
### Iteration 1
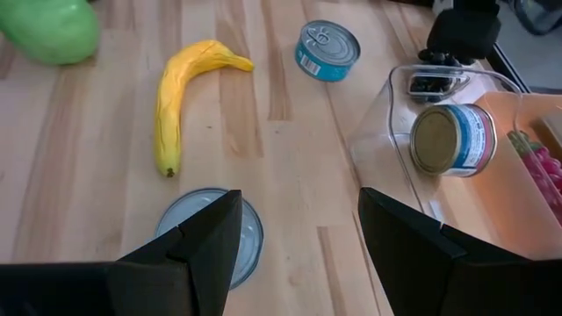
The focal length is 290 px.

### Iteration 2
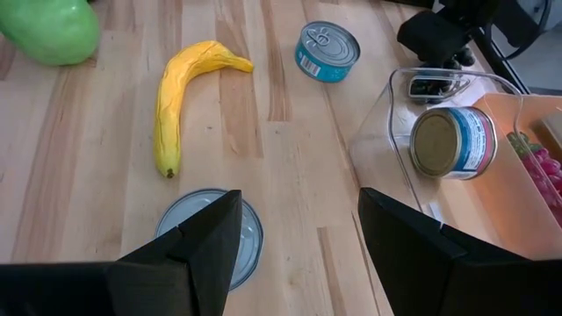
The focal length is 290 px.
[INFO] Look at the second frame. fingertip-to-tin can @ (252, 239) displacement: Left: 3 cm; down: 9 cm; forward: 10 cm

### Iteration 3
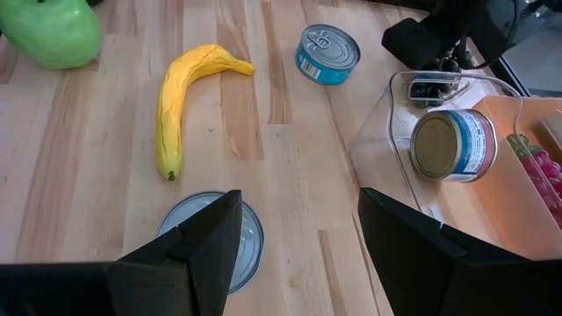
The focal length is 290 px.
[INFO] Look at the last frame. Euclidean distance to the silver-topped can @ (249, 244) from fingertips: 14 cm
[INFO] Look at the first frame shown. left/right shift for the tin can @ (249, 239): Left: 4 cm
